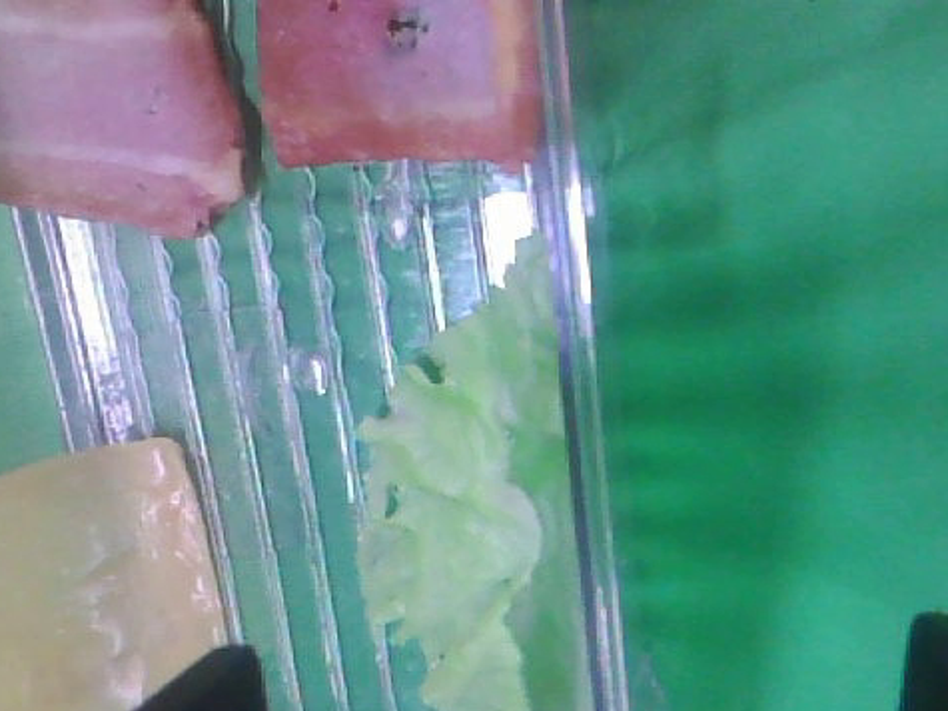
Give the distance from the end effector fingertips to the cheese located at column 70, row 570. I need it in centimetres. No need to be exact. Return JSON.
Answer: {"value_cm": 13}
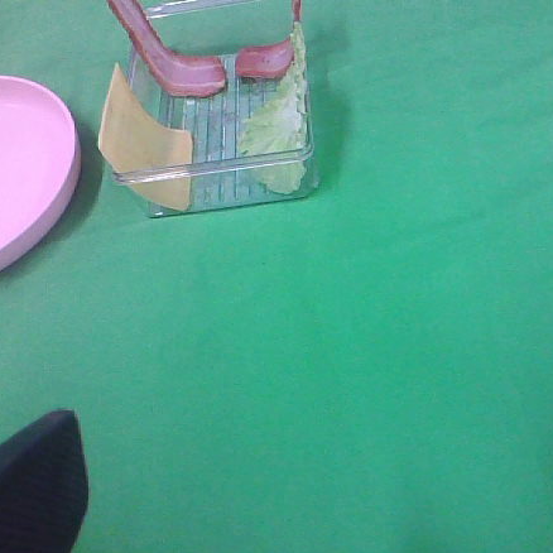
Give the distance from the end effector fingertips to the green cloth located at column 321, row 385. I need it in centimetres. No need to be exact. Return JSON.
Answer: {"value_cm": 24}
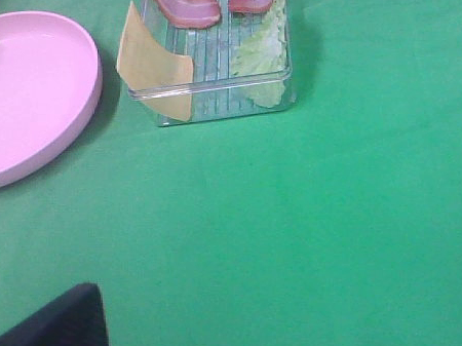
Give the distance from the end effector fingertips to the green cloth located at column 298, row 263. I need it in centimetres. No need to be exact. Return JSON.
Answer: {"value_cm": 24}
